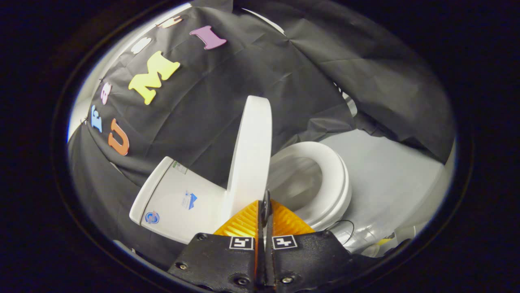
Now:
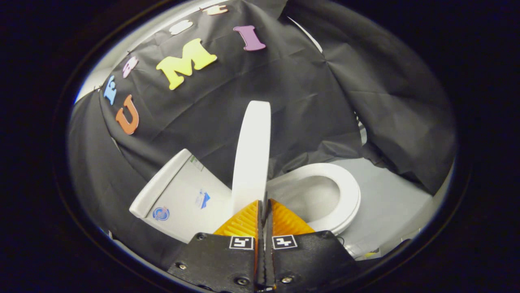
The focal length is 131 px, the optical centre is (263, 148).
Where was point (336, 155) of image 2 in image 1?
[327, 131]
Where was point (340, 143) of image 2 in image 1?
[327, 117]
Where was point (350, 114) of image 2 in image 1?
[331, 86]
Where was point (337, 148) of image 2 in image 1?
[327, 123]
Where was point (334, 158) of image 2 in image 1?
[327, 135]
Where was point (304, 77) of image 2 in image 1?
[272, 60]
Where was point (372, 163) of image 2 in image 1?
[368, 133]
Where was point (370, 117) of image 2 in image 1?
[350, 85]
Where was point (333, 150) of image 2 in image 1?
[323, 126]
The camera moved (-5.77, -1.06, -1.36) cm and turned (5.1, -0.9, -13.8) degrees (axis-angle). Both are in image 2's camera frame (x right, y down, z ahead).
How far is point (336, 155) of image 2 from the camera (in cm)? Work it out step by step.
Match in image 1: (327, 131)
Lens distortion: too large to triangulate
Depth by eye ≈ 88.5 cm
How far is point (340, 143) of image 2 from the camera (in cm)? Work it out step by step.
Match in image 1: (327, 117)
Lens distortion: too large to triangulate
Depth by eye ≈ 84.4 cm
